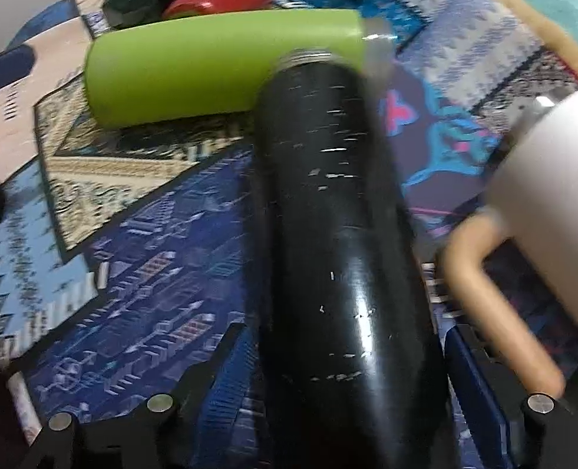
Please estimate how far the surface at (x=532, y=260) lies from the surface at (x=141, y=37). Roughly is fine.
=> I'd say 24 cm.
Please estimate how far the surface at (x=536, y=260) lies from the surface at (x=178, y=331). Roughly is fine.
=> I'd say 17 cm.
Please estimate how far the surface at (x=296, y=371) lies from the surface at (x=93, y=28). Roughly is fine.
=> I'd say 40 cm.
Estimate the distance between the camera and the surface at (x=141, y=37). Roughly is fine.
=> Roughly 18 cm.
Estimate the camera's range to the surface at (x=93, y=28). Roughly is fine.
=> Maybe 31 cm.
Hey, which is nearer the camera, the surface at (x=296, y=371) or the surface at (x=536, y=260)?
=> The surface at (x=296, y=371) is nearer.
